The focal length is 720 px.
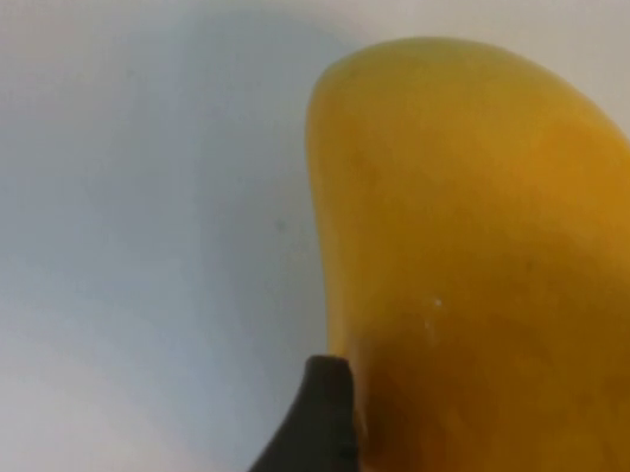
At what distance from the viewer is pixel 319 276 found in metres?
0.169

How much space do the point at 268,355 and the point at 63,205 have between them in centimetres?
6.0

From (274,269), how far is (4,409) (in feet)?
0.237

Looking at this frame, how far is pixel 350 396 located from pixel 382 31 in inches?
3.93

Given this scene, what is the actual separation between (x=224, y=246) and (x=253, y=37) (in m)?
0.049

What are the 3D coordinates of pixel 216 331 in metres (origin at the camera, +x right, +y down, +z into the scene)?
(-0.023, 0.023, 0.169)

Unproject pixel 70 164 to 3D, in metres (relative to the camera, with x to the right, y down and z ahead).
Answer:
(-0.057, -0.017, 0.168)

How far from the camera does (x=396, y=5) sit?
169 mm

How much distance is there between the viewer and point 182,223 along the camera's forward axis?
0.553ft

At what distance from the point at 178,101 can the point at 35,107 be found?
0.033 meters

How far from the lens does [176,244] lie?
0.169m

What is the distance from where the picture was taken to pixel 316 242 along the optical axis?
0.553ft

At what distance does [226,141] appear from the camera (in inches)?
6.64

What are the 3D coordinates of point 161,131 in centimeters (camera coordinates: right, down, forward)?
(-3.6, -2.4, 16.9)

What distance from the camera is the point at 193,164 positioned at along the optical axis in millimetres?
169

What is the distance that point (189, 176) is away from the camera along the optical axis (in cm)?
16.9

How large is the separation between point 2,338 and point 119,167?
0.160 ft

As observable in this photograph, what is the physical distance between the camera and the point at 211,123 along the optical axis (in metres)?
0.169
